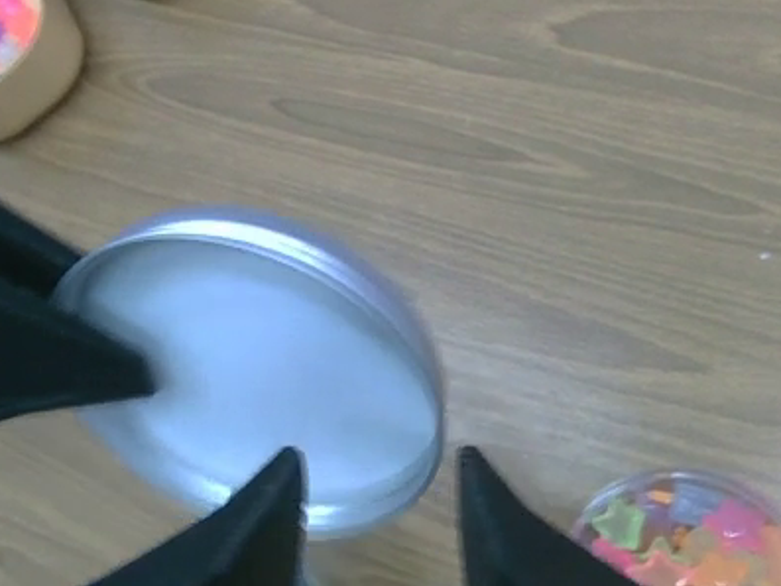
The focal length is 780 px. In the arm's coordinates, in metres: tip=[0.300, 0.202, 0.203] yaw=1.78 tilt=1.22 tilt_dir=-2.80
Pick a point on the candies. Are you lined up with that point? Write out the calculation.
Candies: pixel (695, 545)
Going straight down, the gripper lands at: (402, 475)
Error right in the picture ~ 0.055 m
Error up in the picture ~ -0.005 m
Picture right, in the arm's axes = (cos(yaw), sin(yaw)) = (cos(1.78), sin(1.78)) = (-0.208, 0.978)
Picture up, in the arm's axes = (-sin(yaw), cos(yaw)) = (-0.978, -0.208)
Move = error right * picture right + error up * picture up = 0.055 * (-0.208, 0.978) + (-0.005) * (-0.978, -0.208) = (-0.007, 0.055) m
Target = tip + move = (0.300, 0.202) + (-0.007, 0.055) = (0.293, 0.257) m
Distance to move = sqrt((-0.007)**2 + 0.055**2) = 0.055 m
Lined up (within 0.02 m)? 0.055 >= 0.02, so no
